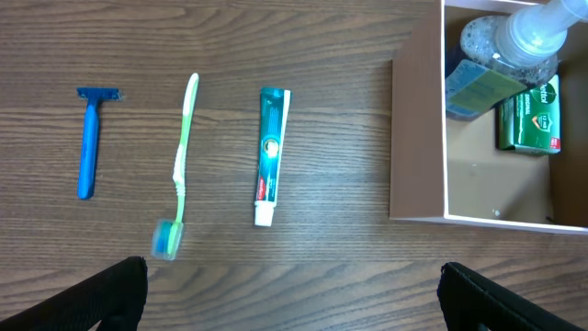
For the TCP to aim directly at the blue razor, the required in-plane correction is 19.9 centimeters to the left and 0.5 centimeters up.
The distance from the fingertips to the teal toothpaste tube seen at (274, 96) is 24.8 centimeters.
The axial distance from the jaws to the soap bottle is 17.6 centimeters.
To face the soap bottle head-on, the arm should shift in its camera frame up.
